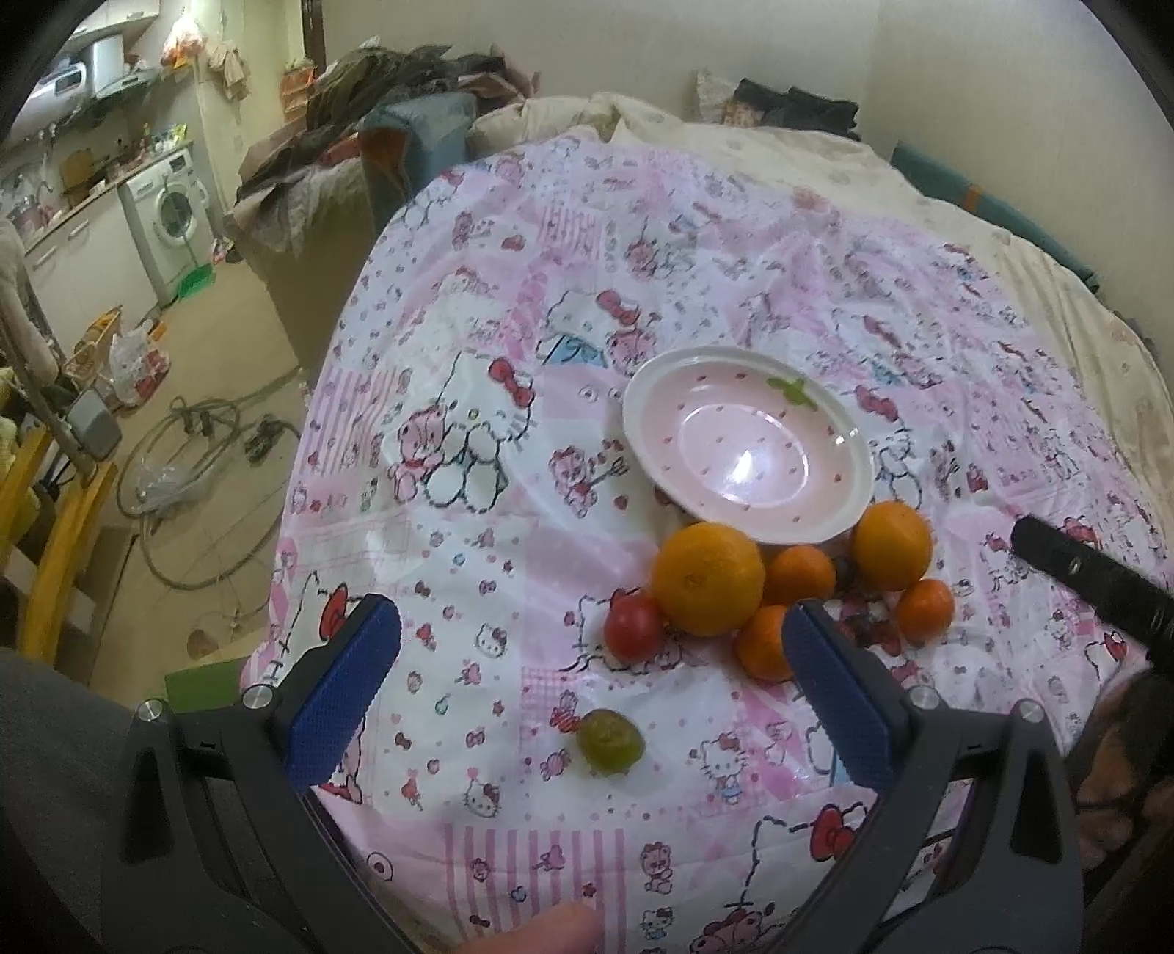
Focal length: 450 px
Operator: Would carrying the empty pink plate seen at (661, 397) to the small green fruit seen at (611, 742) move it farther from the camera or closer to the camera?
Robot: Closer
Operator: Looking at the red tomato seen at (635, 626), would the empty pink plate seen at (661, 397) have to come closer to the camera or go farther from it to end up there?
Robot: Closer
Operator: Is the red tomato seen at (635, 626) too wide to fit between gripper fingers opened all the way to 5 centimeters? Reply YES or NO.
Robot: NO
Operator: Using the empty pink plate seen at (661, 397) as the baseline, is the big orange seen at (709, 580) closer to the camera or farther from it?
Robot: Closer
Operator: is the small green fruit seen at (611, 742) down or up from the empty pink plate seen at (661, 397) in the photo? one word answer
Robot: Down
